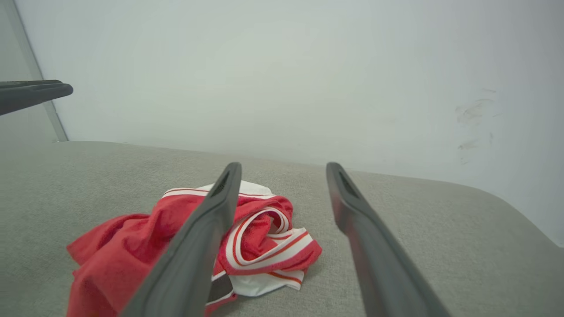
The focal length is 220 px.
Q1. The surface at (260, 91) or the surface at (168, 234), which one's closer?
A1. The surface at (168, 234).

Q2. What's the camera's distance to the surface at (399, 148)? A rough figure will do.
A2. Around 23 inches.

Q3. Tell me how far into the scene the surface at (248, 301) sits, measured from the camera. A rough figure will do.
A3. Around 8 inches.

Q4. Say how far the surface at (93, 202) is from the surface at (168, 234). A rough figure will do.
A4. Around 9 inches.

